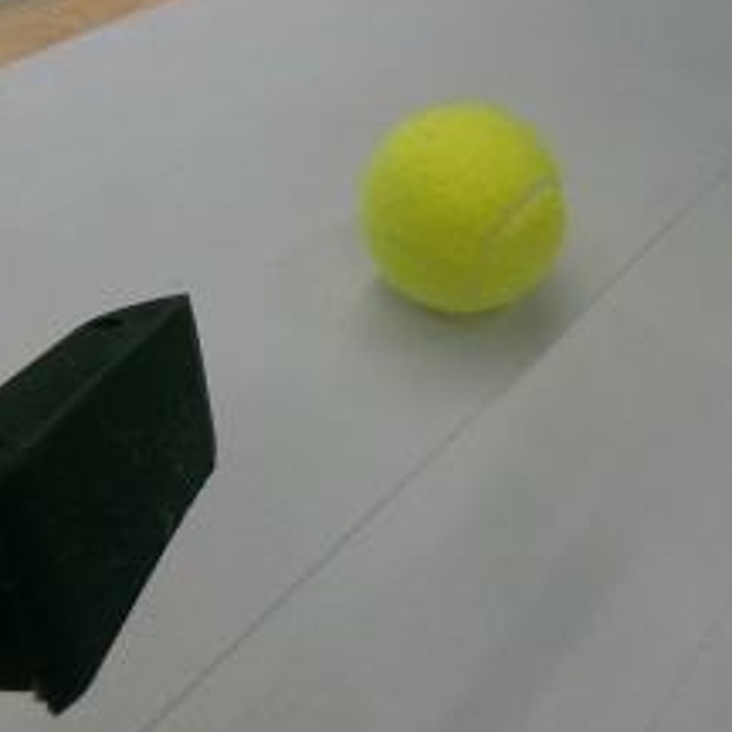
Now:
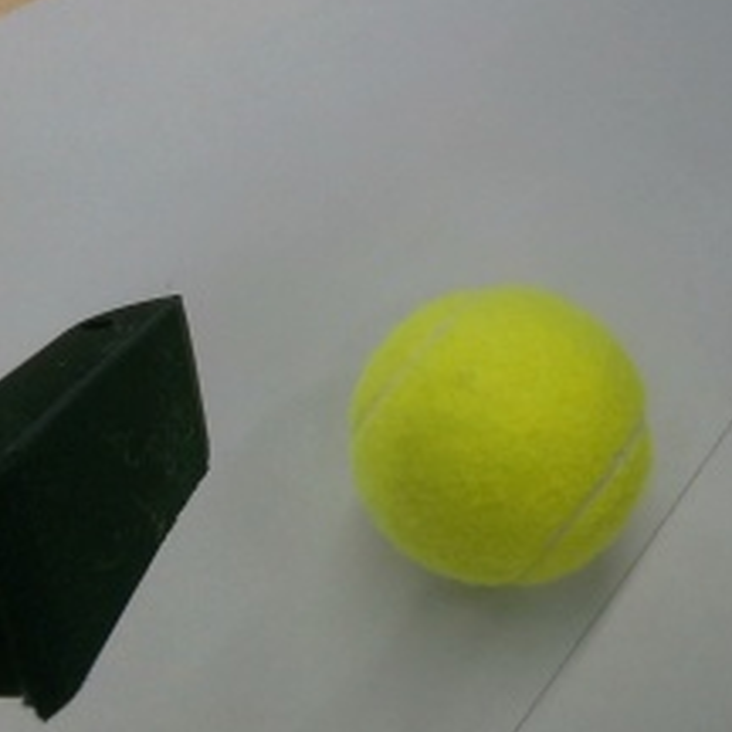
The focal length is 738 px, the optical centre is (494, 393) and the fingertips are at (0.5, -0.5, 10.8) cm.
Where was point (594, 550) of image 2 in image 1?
[529, 278]
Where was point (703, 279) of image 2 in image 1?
[627, 166]
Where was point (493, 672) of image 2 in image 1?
[459, 376]
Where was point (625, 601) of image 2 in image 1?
[559, 347]
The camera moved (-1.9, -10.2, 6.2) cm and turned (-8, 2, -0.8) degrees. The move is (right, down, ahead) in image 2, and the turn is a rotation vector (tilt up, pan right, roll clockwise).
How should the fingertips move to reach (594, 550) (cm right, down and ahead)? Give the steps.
Same point in image 1: (529, 278)
Lens distortion: small
Corrected for the turn = (529, 278) rotated by (8, -2, 0.8) degrees = (506, 170)
Parallax in y = 170 - 550 = -380 px
Pixels from centre = 170 - 393 = -223 px
Depth = (focal length × move down - pixels from centre × move ahead) / parallax = (738 × (-10.2) - (-223) × 6.2) / (-380) = (-7527.6 - (-1382.6)) / (-380) = -6145 / (-380) = 16.2 cm
Right of the camera = (x - centre x) × depth / focal length = (594 - 494) × 16.2 / 738 = 2.2 cm
Down from the camera = (y - centre y) × depth / focal length = (550 - 393) × 16.2 / 738 = 3.4 cm
Offset = (right, down, depth) - fingertips = (2.2, 3.4, 16.2) - (0.5, -0.5, 10.8) = (1.7, 3.9, 5.4) cm
If I closed now, would that point be between the fingertips? no
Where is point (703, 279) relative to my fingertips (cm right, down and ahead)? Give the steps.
Same point in image 1: (627, 166)
Lens distortion: small
Corrected for the turn = (627, 166) rotated by (8, -2, 0.8) degrees = (611, 51)
Parallax in y = 51 - 279 = -228 px
Pixels from centre = 51 - 393 = -342 px
Depth = (focal length × move down - pixels from centre × move ahead) / parallax = (738 × (-10.2) - (-342) × 6.2) / (-228) = (-7527.6 - (-2120.4)) / (-228) = -5407.2 / (-228) = 23.7 cm
Right of the camera = (x - centre x) × depth / focal length = (703 - 494) × 23.7 / 738 = 6.7 cm
Down from the camera = (y - centre y) × depth / focal length = (279 - 393) × 23.7 / 738 = -3.7 cm
Offset = (right, down, depth) - fingertips = (6.7, -3.7, 23.7) - (0.5, -0.5, 10.8) = (6.2, -3.2, 12.9) cm
If I closed now, would that point be between the fingertips? no
